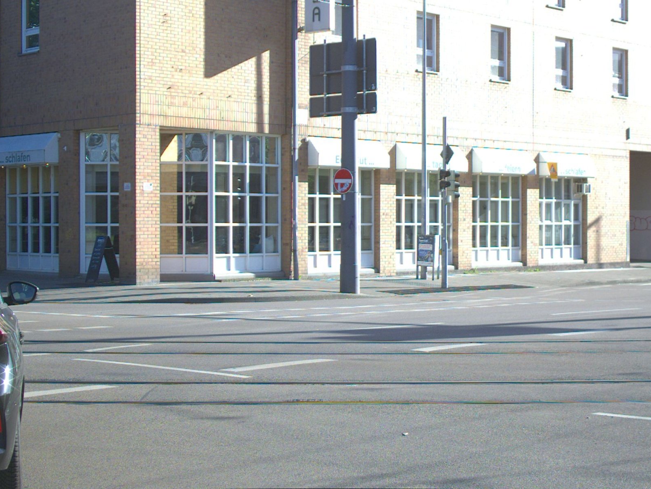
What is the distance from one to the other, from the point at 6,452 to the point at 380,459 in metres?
3.13

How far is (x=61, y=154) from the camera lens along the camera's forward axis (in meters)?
36.3

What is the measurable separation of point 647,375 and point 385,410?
3586 mm

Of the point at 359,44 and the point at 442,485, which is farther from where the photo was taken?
the point at 359,44

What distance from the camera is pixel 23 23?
38208mm

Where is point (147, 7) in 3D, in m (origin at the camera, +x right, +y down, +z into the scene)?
(-4.31, -5.69, 33.68)

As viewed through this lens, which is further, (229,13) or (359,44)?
(229,13)

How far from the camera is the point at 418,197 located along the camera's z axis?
41.7 m

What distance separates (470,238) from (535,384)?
3055cm

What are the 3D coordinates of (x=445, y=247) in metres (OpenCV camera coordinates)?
(3.37, 0.07, 39.31)

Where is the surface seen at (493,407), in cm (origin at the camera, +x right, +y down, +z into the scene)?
(139, 133, 1150)

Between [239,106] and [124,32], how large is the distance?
3560 millimetres

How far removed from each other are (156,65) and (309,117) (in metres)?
5.45

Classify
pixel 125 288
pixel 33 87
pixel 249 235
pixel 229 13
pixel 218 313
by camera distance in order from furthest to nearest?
pixel 249 235 > pixel 33 87 > pixel 229 13 > pixel 125 288 > pixel 218 313

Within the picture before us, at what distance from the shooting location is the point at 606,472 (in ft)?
28.0

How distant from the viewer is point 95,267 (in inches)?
1418

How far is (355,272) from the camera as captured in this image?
3935 cm

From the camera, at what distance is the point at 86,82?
35856mm

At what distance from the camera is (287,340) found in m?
17.9

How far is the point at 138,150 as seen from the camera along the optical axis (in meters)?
34.0

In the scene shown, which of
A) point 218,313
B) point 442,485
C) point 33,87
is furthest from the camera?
point 33,87

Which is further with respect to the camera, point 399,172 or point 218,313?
point 399,172

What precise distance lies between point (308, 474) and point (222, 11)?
2805cm
